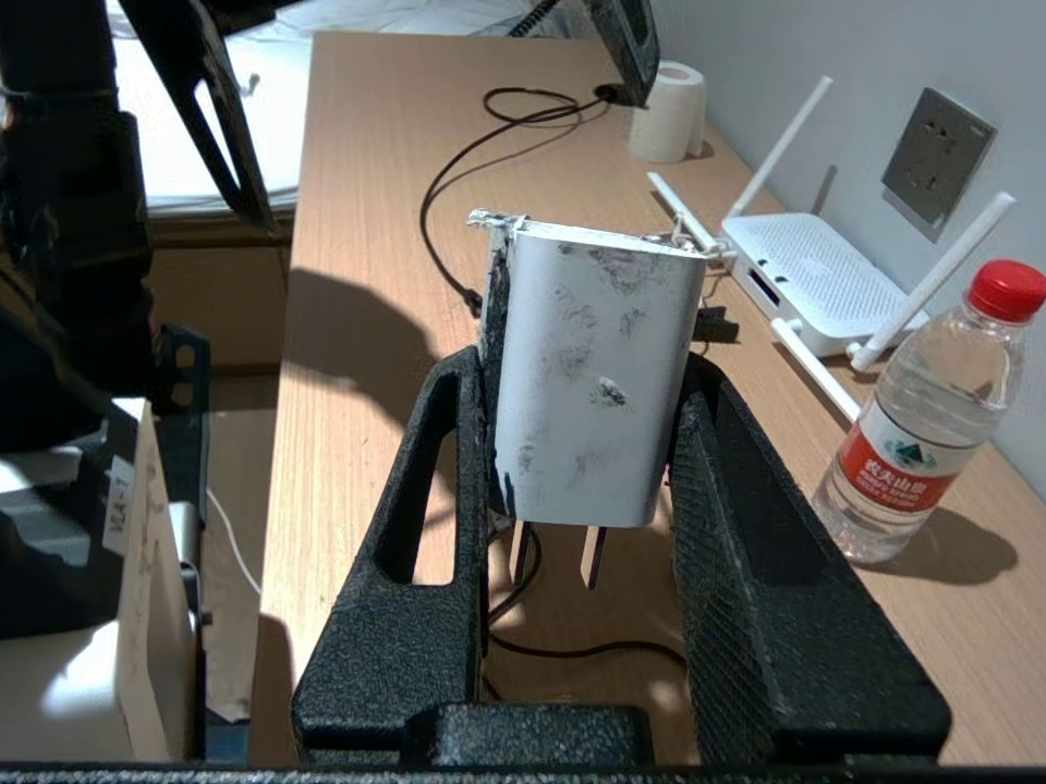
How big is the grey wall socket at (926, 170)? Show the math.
True size ≈ 10.8 cm
Edges: (903, 214), (963, 106)
Apparent size = √((963 - 903)² + (214 - 106)²) = 124 px
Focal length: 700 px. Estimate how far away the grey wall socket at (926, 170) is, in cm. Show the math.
Depth = focal length · true size / apparent size = 700 · 10.8 / 124 = 61.0 cm
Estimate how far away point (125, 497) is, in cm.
27.5
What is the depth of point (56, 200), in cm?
47.3
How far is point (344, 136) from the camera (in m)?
0.91
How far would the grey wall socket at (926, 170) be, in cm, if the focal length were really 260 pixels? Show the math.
Depth = focal length · true size / apparent size = 260 · 10.8 / 124 = 22.6 cm
